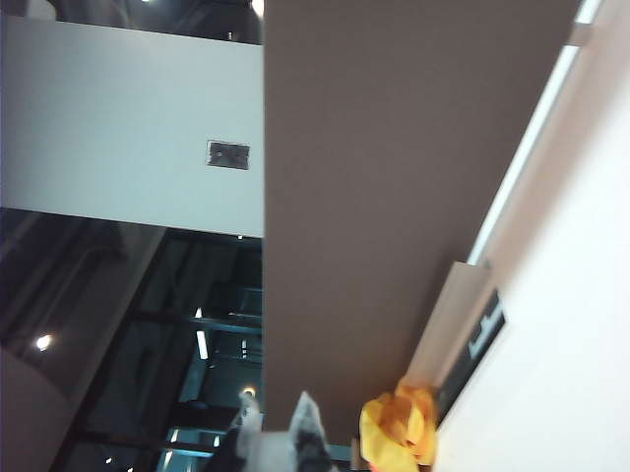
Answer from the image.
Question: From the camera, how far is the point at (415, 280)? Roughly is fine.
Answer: From the viewpoint of this photo, the point at (415, 280) is 73 cm away.

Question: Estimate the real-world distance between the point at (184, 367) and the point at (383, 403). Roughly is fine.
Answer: The distance of the point at (184, 367) from the point at (383, 403) is about 475 cm.

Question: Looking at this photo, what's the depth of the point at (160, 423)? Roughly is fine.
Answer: Measured from the camera, the point at (160, 423) is 477 cm away.

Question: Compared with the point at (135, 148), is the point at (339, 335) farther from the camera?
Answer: no

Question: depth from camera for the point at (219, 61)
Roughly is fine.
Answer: The distance from the camera to the point at (219, 61) comes out to 209 cm.

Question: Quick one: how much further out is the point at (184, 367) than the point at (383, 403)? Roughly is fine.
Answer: How much farther the point at (184, 367) is than the point at (383, 403) from the camera: 427 cm.

